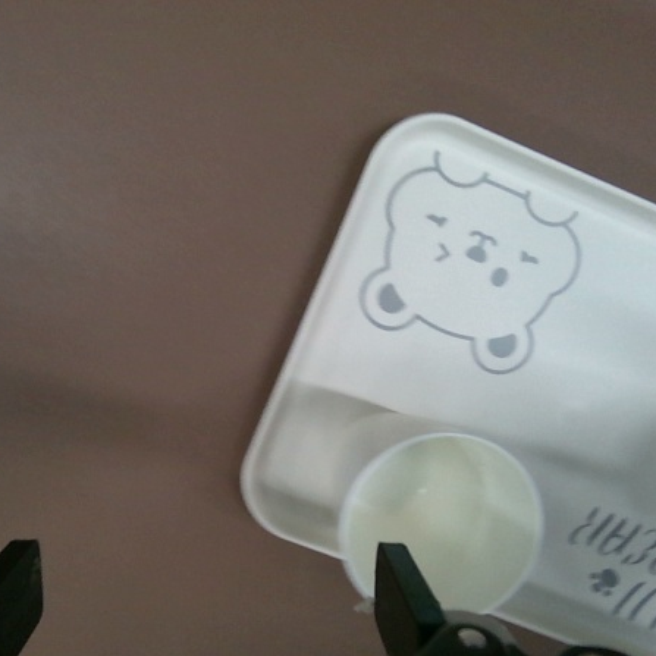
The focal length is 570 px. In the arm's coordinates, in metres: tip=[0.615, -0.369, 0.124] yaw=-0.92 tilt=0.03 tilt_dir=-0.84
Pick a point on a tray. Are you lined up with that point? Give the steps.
Tray: at (505, 297)
Spot straight below the gripper: (216, 457)
Offset right in the image ≈ 0.148 m
Offset up in the image ≈ 0.080 m
Image right, in the arm's axes = (cos(yaw), sin(yaw)) = (cos(-0.92), sin(-0.92)) = (0.606, -0.796)
Image up, in the arm's axes = (-sin(yaw), cos(yaw)) = (0.796, 0.606)
Move = offset right × image right + offset up × image up = 0.148 × (0.606, -0.796) + 0.080 × (0.796, 0.606) = (0.153, -0.069) m
New position = tip + move = (0.615, -0.369) + (0.153, -0.069) = (0.768, -0.438) m
Distance to move = √(0.153² + (-0.069)²) = 0.168 m
Lined up (within 0.02 m)? 0.168 ≥ 0.02, so no
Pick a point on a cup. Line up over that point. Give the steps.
Cup: at (442, 492)
Spot straight below the gripper: (216, 457)
Offset right in the image ≈ 0.118 m
Offset up in the image ≈ -0.020 m
Image right, in the arm's axes = (cos(yaw), sin(yaw)) = (cos(-0.92), sin(-0.92)) = (0.606, -0.796)
Image up, in the arm's axes = (-sin(yaw), cos(yaw)) = (0.796, 0.606)
Move = offset right × image right + offset up × image up = 0.118 × (0.606, -0.796) + (-0.020) × (0.796, 0.606) = (0.056, -0.106) m
New position = tip + move = (0.615, -0.369) + (0.056, -0.106) = (0.671, -0.475) m
Distance to move = √(0.056² + (-0.106)²) = 0.120 m
Lined up before the move (within 0.02 m)? 0.120 ≥ 0.02, so no
